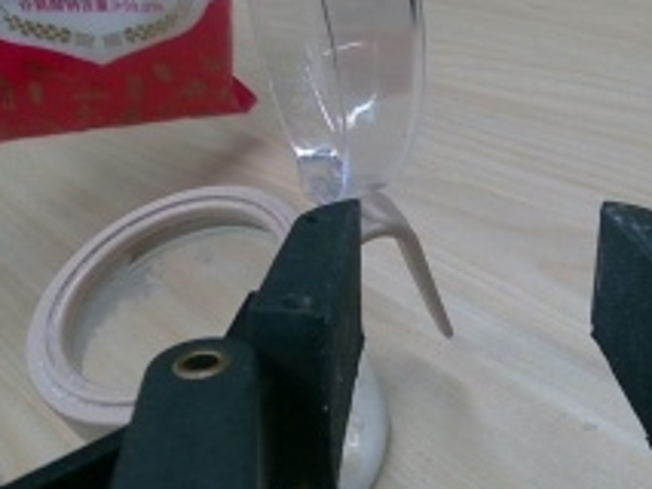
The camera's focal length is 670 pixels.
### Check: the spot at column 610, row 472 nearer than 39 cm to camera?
Yep.

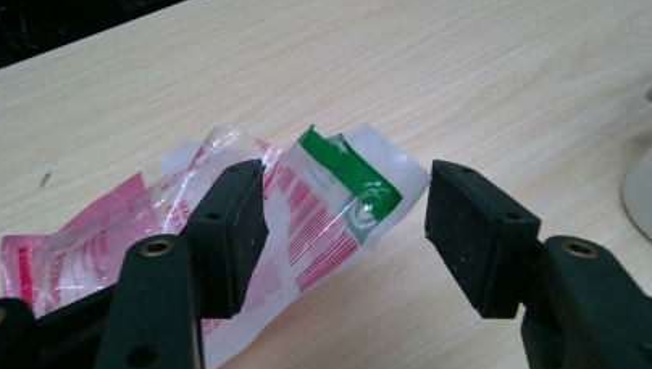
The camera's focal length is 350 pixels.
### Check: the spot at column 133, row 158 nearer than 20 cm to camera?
Nope.

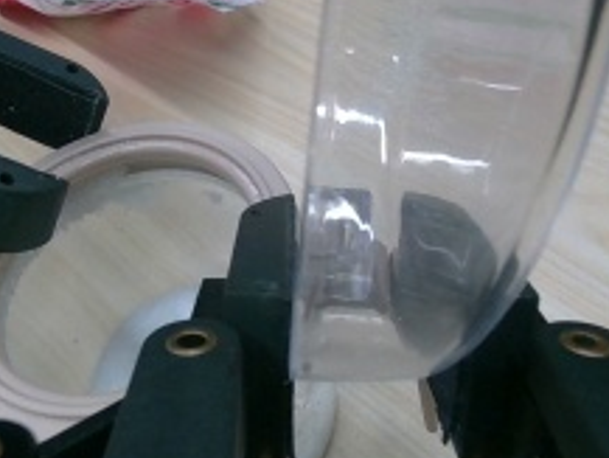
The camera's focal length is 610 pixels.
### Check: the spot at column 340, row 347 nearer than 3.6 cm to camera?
Nope.

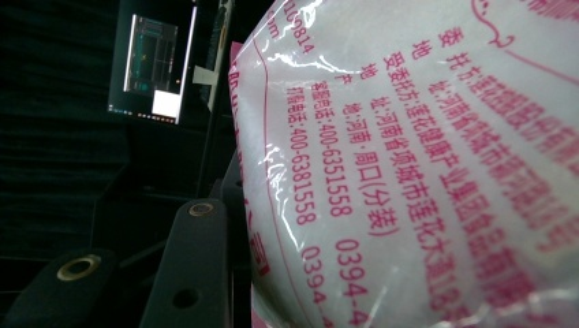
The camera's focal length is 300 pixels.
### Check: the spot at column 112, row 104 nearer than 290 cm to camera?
Yep.

